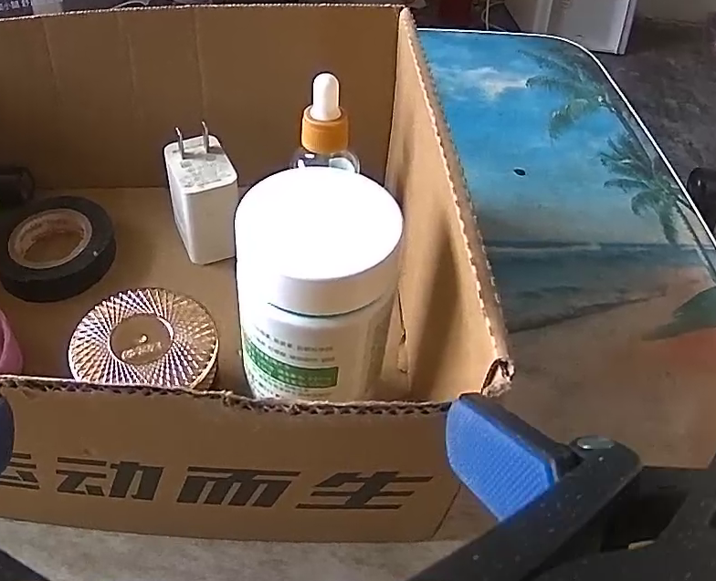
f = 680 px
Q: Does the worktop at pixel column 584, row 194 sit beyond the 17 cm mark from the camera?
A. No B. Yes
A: B
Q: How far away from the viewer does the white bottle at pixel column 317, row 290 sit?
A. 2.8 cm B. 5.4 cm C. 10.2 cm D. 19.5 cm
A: D
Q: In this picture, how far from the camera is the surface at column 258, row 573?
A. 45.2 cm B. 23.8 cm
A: B
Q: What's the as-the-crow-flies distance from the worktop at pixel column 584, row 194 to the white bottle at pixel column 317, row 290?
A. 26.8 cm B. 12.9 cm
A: A
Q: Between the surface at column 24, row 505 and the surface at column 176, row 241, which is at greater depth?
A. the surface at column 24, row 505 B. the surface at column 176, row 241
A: B
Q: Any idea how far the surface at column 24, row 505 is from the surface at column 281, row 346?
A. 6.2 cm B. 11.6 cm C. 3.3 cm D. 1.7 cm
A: B
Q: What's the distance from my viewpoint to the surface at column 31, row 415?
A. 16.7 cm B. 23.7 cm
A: A
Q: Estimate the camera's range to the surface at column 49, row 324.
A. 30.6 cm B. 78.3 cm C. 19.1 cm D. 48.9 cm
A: A
